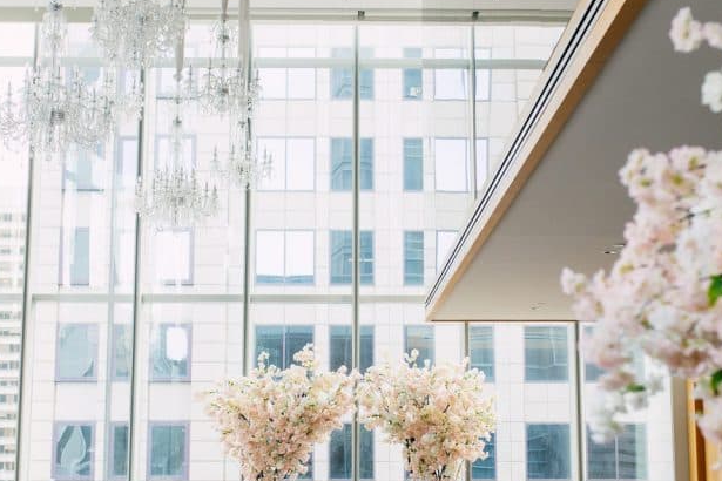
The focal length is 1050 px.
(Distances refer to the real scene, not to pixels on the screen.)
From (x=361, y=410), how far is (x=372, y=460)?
4.69 feet

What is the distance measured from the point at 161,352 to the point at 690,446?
712 centimetres

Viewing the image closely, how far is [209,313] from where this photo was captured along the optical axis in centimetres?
1437

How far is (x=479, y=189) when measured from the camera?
840cm

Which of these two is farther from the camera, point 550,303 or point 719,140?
point 550,303

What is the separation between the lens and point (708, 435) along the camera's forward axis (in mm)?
1643

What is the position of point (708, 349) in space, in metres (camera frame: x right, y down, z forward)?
(0.54, 0.17, 1.61)

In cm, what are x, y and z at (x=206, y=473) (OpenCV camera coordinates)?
(-210, 316, 1403)

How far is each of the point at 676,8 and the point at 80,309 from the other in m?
11.9

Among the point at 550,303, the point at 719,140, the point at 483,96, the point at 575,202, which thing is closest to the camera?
the point at 719,140

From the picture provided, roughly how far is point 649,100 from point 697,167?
124 inches

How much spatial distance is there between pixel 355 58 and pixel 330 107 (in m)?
0.80

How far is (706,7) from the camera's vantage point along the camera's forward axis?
3663 millimetres

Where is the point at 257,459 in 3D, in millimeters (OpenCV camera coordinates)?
(-1192, 2526, 11957)

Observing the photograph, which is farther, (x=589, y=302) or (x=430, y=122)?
(x=430, y=122)

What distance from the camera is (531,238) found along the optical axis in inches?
316

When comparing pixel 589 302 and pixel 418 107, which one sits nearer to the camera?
pixel 589 302

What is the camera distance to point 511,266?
930 centimetres

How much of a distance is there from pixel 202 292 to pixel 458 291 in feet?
15.8

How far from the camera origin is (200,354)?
14.3m

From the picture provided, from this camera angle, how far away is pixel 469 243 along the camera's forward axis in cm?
867

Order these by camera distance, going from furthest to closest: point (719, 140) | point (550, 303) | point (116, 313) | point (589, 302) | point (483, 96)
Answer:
point (116, 313) > point (550, 303) > point (483, 96) > point (719, 140) > point (589, 302)

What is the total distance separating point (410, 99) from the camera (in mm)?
15104
